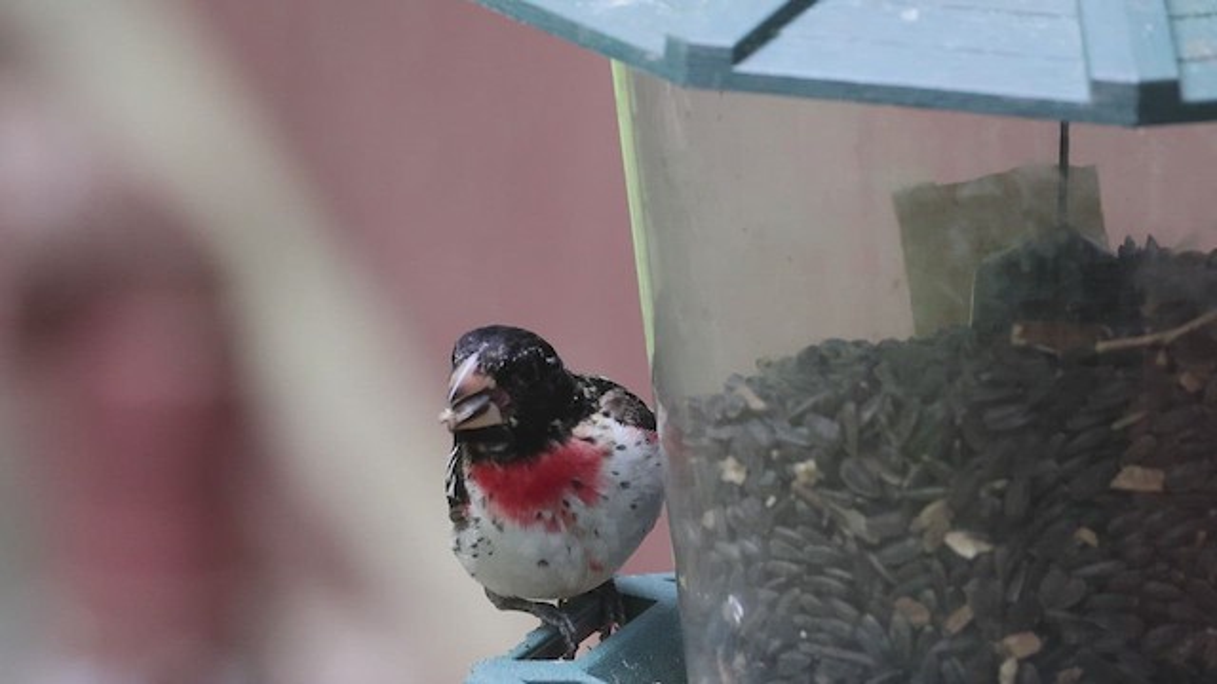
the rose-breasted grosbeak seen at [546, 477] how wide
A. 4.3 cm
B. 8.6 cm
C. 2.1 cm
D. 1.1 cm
B. 8.6 cm

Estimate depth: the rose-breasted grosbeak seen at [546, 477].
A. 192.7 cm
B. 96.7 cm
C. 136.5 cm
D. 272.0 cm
B. 96.7 cm

